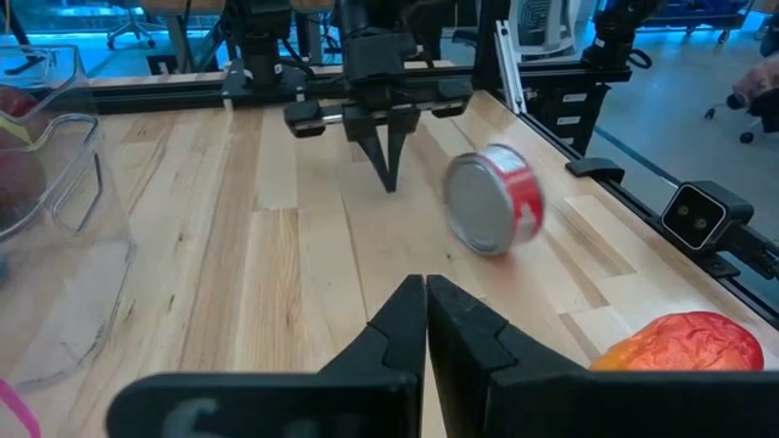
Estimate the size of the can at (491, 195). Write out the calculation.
Actual size ≈ 7.6 cm
Edges: (475, 152), (510, 247)
Size in the image = √((510 − 475)² + (247 − 152)²) = 101 px
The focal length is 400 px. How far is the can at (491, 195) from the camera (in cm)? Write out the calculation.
Distance = focal length × actual size ÷ size in the image = 400 × 7.6 ÷ 101 = 30.1 cm
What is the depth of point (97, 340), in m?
0.26
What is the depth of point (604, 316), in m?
0.28
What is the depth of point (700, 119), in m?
2.60
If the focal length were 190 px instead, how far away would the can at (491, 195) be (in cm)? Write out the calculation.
Distance = focal length × actual size ÷ size in the image = 190 × 7.6 ÷ 101 = 14.3 cm
